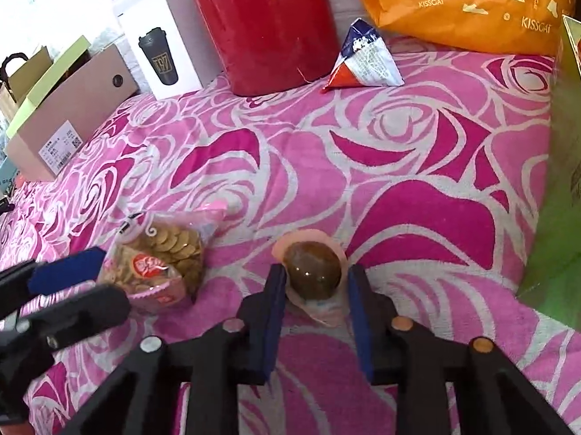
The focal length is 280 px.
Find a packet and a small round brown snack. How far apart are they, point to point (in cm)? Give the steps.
Packet: at (366, 63), depth ≈ 18.6 cm
Small round brown snack: at (311, 264), depth ≈ 11.7 cm
Gap across the image ≈ 13.9 cm
Depth gap = 18.6 − 11.7 = 6.9 cm
Straight-line distance = √(gap across the image² + depth gap²) = √(13.9² + 6.9²) = 15.5 cm
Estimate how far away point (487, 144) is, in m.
0.146
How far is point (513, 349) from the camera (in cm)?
8.3
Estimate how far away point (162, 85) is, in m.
0.307
